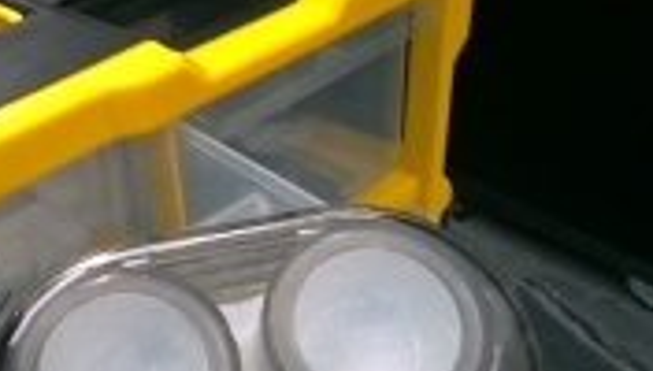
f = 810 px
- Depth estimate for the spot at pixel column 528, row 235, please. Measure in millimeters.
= 1607
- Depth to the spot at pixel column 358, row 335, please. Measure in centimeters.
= 8.2
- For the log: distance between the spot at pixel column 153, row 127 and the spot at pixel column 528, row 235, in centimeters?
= 145.4
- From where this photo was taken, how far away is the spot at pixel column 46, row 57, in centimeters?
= 22.0
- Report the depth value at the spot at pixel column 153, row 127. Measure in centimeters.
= 21.8
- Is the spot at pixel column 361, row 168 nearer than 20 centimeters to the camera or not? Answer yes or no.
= No
